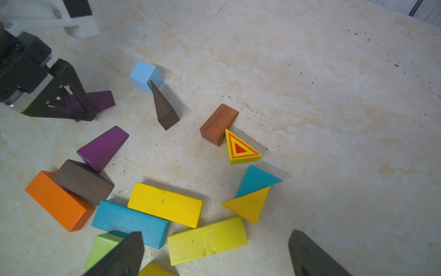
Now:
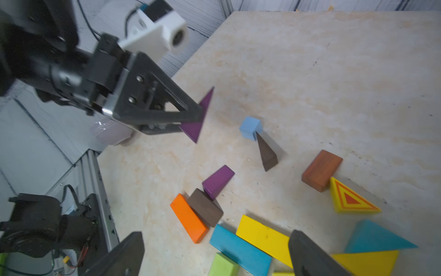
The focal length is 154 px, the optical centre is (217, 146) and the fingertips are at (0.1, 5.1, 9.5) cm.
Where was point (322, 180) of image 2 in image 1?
[217, 133]
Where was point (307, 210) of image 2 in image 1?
[206, 166]
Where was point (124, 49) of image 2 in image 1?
out of view
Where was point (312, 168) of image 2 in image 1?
[209, 121]
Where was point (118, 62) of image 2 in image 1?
out of view
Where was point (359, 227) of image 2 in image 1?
[245, 173]
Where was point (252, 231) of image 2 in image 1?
[146, 199]
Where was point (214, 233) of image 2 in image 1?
[98, 212]
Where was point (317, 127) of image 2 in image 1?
[219, 81]
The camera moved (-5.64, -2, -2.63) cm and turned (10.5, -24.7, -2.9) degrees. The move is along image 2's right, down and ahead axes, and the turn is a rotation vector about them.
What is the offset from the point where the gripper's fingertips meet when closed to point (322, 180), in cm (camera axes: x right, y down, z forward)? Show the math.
Match in image 1: (217, 133)
Lens distortion: small
With the camera's turn undone = (217, 133) rotated by (-10.5, 24.7, 2.9) degrees = (288, 164)
Disparity in x = 288 − 322 = -34 px
Pixels from centre = 288 − 217 = 71 px
Depth = (focal length × move right − pixels from centre × move ahead) / disparity = (154 × (-5.64) − 71 × (-2.63)) / (-34) = (-868.56 − (-186.73)) / (-34) = -681.83 / (-34) = 20.1 cm
Right of the camera ≈ 13.7 cm
Down from the camera ≈ 4.1 cm
Offset = (right, down, depth) − fingertips = (13.7, 4.1, 20.1) − (0.1, 5.1, 9.5) = (13.6, -1.0, 10.6) cm
If I closed now, would that point be between the fingertips? no
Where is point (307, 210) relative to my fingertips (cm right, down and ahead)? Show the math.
Match in image 1: (206, 166)
Lens distortion: small
With the camera's turn undone = (206, 166) rotated by (-10.5, 24.7, 2.9) degrees = (274, 200)
Disparity in x = 274 − 307 = -33 px
Pixels from centre = 274 − 217 = 57 px
Depth = (focal length × move right − pixels from centre × move ahead) / disparity = (154 × (-5.64) − 57 × (-2.63)) / (-33) = (-868.56 − (-149.91)) / (-33) = -718.65 / (-33) = 21.8 cm
Right of the camera ≈ 12.7 cm
Down from the camera ≈ 8.4 cm
Offset = (right, down, depth) − fingertips = (12.7, 8.4, 21.8) − (0.1, 5.1, 9.5) = (12.6, 3.3, 12.3) cm
If I closed now, would that point be between the fingertips? no
